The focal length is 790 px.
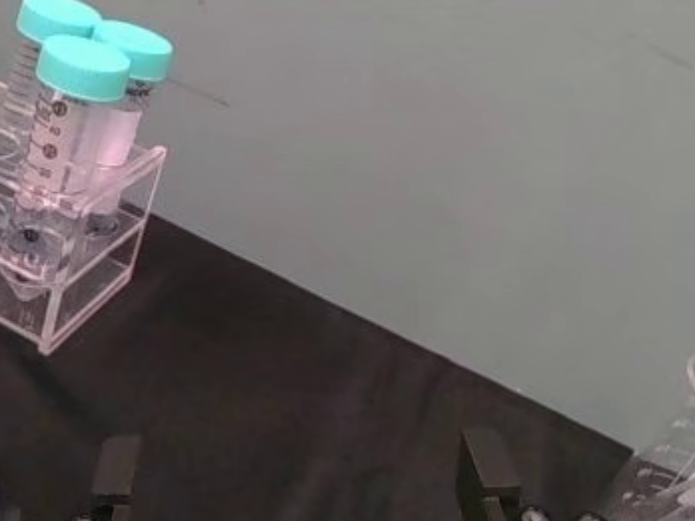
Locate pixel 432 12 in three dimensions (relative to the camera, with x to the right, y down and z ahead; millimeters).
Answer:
(69, -202, 638)

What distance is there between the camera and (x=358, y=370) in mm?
401

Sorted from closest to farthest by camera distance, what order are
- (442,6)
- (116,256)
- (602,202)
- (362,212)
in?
(116,256) < (442,6) < (602,202) < (362,212)

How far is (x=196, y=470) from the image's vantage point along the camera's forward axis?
31.4cm

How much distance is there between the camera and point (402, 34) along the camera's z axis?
651 millimetres

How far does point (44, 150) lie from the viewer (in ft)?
0.935

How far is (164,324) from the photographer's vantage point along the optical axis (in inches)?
14.51

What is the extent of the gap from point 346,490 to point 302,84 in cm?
43.0

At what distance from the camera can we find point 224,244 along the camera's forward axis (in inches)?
30.48

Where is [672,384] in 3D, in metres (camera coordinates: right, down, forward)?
(0.280, 0.106, 0.742)

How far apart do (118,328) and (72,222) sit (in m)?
0.074

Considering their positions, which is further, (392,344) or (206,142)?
(206,142)

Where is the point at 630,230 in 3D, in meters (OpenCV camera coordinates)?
(0.232, -0.027, 0.686)

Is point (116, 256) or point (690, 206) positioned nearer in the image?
point (116, 256)

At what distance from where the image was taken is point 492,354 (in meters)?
0.766

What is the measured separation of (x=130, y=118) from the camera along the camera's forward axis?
314mm

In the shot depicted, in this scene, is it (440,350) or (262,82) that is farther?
(440,350)

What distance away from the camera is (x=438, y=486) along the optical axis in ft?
1.195

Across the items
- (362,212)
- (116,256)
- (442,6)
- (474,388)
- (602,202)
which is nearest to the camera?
(116,256)

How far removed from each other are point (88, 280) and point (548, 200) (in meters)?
0.445

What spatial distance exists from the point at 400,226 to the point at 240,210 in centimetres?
15.4

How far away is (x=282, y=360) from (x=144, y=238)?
10.1 cm

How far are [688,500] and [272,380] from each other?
6.81 inches
